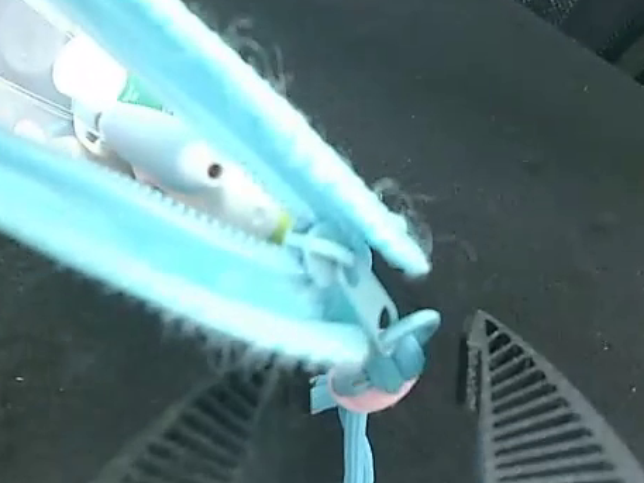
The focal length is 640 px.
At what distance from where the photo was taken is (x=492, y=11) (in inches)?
15.32

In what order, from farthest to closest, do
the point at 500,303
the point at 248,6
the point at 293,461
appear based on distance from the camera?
the point at 248,6, the point at 500,303, the point at 293,461

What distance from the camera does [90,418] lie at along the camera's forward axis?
0.711ft

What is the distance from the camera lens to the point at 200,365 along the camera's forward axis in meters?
0.233

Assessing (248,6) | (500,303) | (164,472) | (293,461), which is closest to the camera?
(164,472)

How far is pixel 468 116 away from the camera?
33.5cm

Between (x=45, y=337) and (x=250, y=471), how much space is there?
159 mm

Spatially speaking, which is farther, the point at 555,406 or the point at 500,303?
the point at 500,303

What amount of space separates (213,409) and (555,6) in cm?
51.0

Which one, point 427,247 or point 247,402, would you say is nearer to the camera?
point 247,402

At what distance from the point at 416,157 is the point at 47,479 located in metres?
0.206

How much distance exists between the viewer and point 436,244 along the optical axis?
287mm

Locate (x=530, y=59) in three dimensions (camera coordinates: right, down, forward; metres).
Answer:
(0.123, -0.107, 0.373)

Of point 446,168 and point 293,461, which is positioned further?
point 446,168

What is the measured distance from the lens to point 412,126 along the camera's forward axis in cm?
32.2

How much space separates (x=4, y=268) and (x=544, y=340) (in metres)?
0.216

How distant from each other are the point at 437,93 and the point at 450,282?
0.376ft

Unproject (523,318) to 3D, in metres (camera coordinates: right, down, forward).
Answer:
(0.089, 0.034, 0.277)

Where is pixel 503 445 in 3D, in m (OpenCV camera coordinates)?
(0.028, 0.031, 0.097)

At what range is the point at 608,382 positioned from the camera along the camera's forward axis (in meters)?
0.271

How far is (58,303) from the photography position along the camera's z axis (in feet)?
0.771

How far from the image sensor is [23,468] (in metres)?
0.205

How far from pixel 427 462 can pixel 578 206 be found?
160 millimetres
